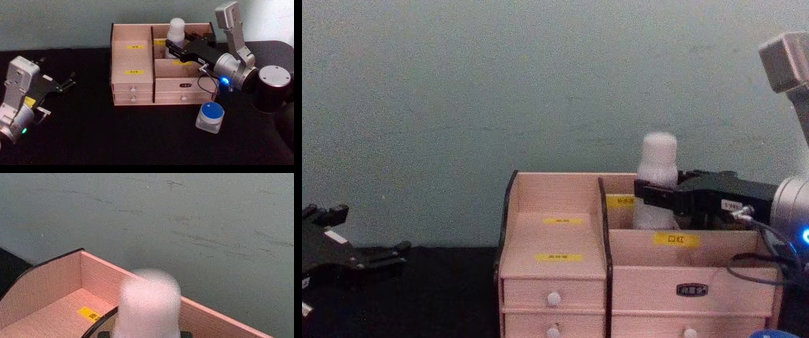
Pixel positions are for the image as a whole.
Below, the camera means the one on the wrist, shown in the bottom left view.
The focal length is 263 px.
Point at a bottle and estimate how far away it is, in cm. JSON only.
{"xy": [146, 331], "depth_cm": 13.2}
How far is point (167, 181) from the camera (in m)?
0.313
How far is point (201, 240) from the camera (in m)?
0.314
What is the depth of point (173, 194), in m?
0.314
